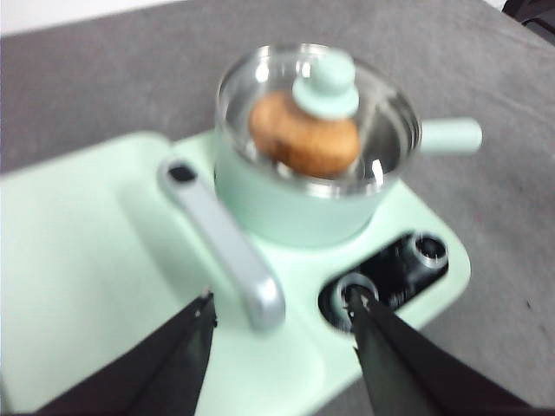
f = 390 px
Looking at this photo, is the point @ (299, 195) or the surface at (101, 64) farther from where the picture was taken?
The surface at (101, 64)
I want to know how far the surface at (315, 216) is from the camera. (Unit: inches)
11.3 inches
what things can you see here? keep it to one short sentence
a toy-looking pot with a lid and a brown item inside, a pale green base with black knobs and a grey bar, a dark grey surface, and black gripper fingers.
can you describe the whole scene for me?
a pale green playset that looks like a toy stove sits on a dark grey surface, with a pot on top. something brown and rounded shows through the pot's clear lid, and a grey bar lies next to it. the black fingers of a gripper reach in from the bottom of the view.
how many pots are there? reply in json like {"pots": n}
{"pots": 1}
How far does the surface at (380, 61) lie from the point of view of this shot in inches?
24.2 inches
